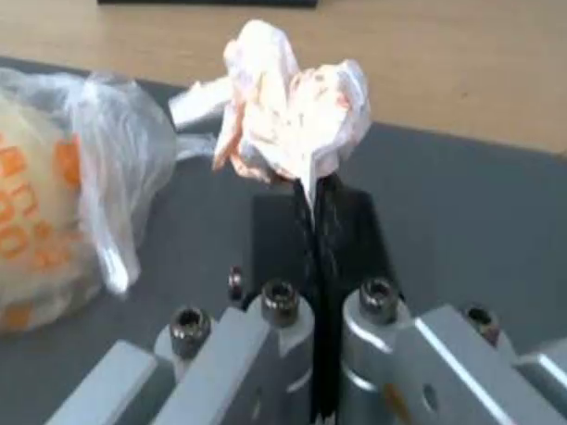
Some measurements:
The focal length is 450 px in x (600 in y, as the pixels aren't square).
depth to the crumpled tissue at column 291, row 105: 5 inches
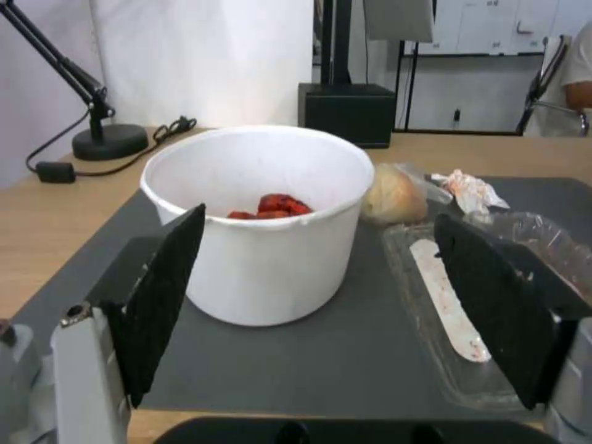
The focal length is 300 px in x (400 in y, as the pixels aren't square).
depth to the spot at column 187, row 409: 9 inches
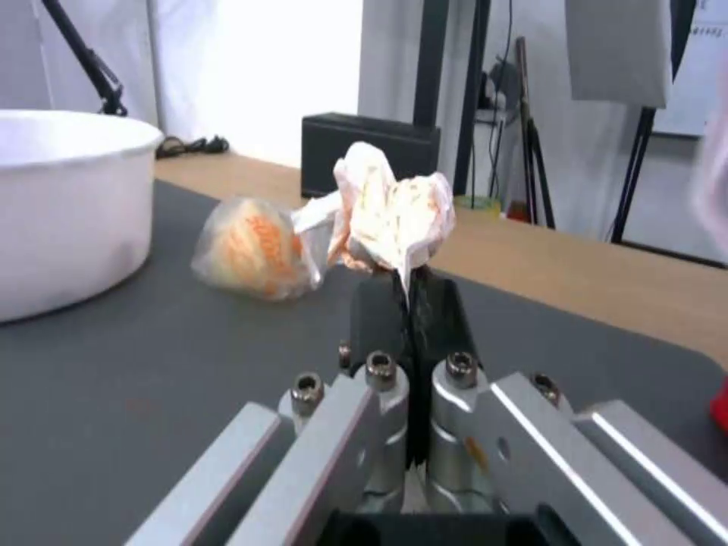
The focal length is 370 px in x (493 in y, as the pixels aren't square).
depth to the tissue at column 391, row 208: 5 inches
